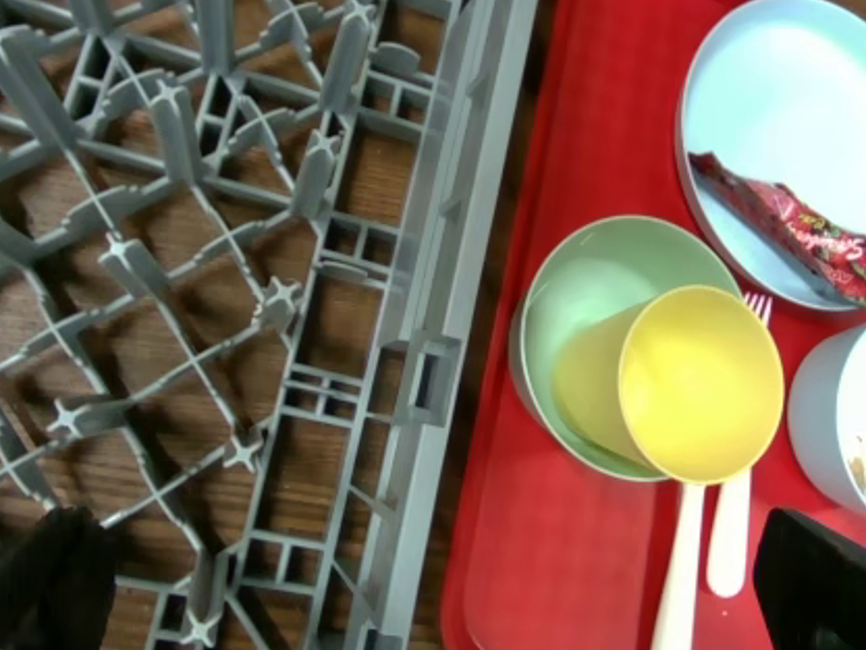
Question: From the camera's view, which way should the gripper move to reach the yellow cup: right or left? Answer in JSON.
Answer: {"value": "right"}

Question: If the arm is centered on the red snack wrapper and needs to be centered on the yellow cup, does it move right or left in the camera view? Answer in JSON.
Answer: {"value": "left"}

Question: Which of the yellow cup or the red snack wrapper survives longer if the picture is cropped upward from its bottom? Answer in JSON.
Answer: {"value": "the red snack wrapper"}

